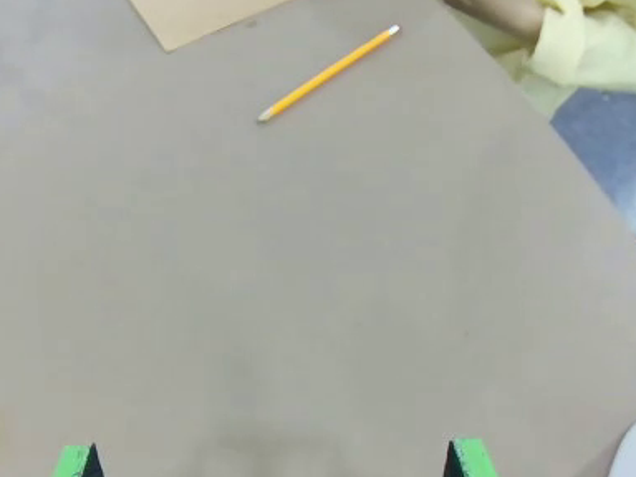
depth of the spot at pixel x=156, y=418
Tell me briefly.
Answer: Looks like 41.9 cm.
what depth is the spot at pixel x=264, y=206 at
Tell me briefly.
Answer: Approximately 49.3 cm.
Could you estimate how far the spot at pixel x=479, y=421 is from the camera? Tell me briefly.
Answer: Approximately 44.1 cm.
